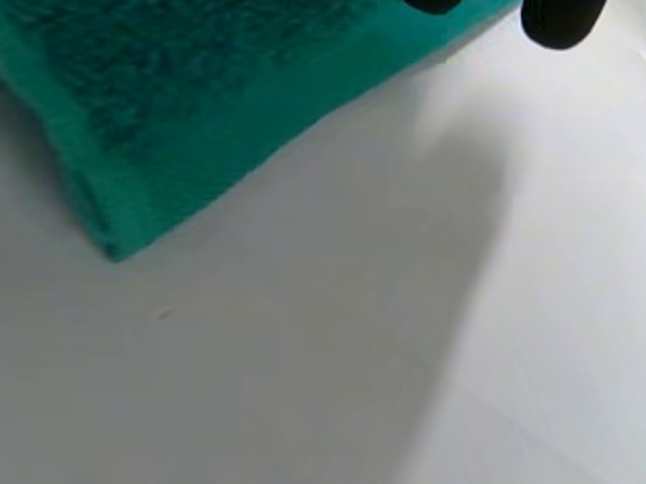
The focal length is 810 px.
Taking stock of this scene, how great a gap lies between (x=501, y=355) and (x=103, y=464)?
0.254 feet

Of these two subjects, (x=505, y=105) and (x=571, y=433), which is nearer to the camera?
(x=571, y=433)

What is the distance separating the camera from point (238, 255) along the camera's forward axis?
148 millimetres

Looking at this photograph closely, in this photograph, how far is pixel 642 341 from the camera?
0.579 feet

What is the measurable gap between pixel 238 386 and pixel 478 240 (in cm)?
6.6

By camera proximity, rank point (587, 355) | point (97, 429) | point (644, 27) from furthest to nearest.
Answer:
1. point (644, 27)
2. point (587, 355)
3. point (97, 429)

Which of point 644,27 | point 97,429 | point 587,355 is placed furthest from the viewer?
point 644,27

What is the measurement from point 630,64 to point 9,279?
8.17 inches

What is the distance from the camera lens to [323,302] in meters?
0.149

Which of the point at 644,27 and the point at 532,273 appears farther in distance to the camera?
the point at 644,27

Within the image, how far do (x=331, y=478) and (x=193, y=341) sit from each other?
0.101 ft

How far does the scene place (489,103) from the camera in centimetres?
21.4

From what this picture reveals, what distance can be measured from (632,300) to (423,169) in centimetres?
5.2

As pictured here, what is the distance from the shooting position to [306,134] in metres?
0.175

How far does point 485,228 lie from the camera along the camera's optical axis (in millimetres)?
178

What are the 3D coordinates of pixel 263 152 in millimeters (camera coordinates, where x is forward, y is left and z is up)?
(164, 12, 18)

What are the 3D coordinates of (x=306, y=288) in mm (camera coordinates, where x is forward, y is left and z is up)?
(150, 3, -8)

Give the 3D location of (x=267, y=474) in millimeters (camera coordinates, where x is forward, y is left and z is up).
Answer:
(129, 9, -36)

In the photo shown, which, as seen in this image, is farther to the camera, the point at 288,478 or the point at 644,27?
the point at 644,27

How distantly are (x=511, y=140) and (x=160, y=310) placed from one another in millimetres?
110

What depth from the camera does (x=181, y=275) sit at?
0.140 metres

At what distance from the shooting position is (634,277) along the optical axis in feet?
0.616

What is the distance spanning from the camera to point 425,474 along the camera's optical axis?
0.458ft
